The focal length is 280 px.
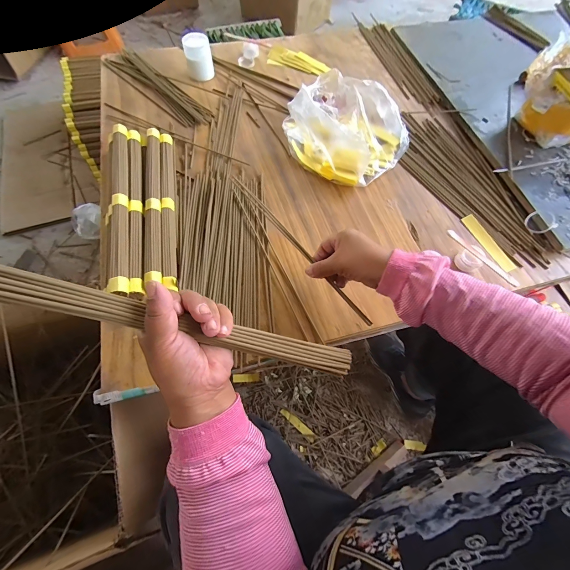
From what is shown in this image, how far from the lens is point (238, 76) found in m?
0.64

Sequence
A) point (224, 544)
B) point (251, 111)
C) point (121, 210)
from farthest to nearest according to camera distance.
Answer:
point (251, 111) → point (121, 210) → point (224, 544)

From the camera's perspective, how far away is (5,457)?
1.515 feet

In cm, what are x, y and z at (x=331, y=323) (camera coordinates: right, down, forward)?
(6.6, 5.5, 40.7)

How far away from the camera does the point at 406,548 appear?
196 millimetres

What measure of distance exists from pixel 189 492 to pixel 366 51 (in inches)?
36.72

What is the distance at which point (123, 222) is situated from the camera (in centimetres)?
41.2

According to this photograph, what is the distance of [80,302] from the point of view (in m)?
0.22

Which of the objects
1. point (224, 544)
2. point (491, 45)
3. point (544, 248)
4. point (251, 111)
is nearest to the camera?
point (224, 544)

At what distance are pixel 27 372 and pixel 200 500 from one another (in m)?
0.47

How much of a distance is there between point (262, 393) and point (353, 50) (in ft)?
2.99

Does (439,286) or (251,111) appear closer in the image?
(439,286)

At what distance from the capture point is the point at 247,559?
228 millimetres

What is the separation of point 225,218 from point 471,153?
49.3 centimetres

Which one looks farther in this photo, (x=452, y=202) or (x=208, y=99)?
(x=208, y=99)

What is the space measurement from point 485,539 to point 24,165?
152.7 centimetres

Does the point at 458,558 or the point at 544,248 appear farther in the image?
the point at 544,248

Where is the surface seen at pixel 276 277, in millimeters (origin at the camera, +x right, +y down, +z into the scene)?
(-13, -11, 432)

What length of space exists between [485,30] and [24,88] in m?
1.77

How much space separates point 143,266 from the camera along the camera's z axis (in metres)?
0.40

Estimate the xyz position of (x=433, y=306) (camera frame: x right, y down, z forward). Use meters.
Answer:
(0.155, 0.022, 0.296)

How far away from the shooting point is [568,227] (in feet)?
1.52

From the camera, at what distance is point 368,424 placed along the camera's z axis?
2.426 feet
